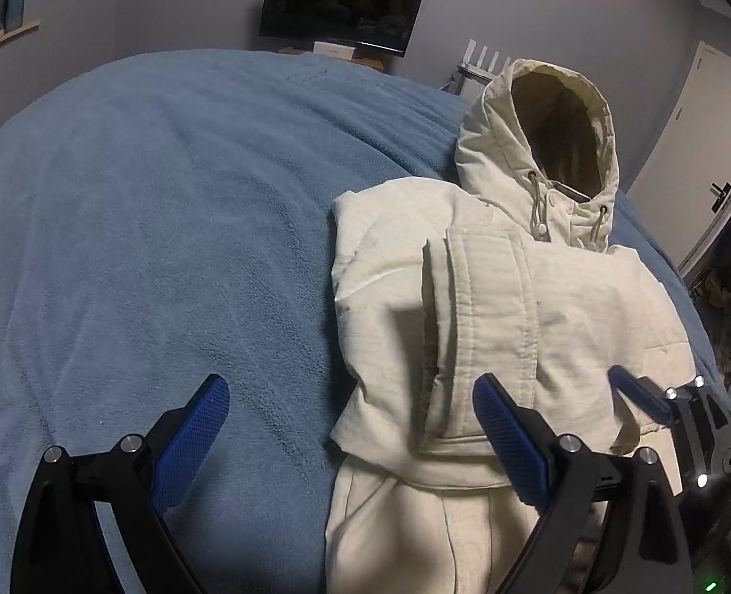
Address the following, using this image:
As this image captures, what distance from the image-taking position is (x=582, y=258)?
0.527 feet

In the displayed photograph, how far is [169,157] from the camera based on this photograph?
0.950 feet

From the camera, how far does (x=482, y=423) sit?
105mm

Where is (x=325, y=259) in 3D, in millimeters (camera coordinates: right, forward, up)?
(-34, 265, 32)

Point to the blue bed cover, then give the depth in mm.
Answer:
(146, 238), 223 mm

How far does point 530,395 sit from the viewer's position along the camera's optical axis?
5.14 inches

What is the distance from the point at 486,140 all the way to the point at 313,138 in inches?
8.94

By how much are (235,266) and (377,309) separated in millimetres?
117

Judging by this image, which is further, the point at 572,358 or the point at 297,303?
the point at 297,303

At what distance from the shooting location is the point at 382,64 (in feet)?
4.331

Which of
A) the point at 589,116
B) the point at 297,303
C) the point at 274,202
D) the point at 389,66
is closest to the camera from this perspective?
the point at 297,303

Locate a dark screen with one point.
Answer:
(341, 6)

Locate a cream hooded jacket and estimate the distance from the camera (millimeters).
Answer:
(506, 315), 135 millimeters

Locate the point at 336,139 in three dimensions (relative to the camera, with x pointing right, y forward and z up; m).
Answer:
(-0.037, 0.388, 0.212)

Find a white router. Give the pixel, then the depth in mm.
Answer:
(476,69), 1254 mm

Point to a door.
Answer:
(712, 159)

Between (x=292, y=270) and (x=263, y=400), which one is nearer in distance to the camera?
(x=263, y=400)

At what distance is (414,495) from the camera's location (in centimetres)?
15.1

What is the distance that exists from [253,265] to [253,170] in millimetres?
134

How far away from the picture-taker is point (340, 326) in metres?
0.204

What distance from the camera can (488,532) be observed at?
14.4 cm

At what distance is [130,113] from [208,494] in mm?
524
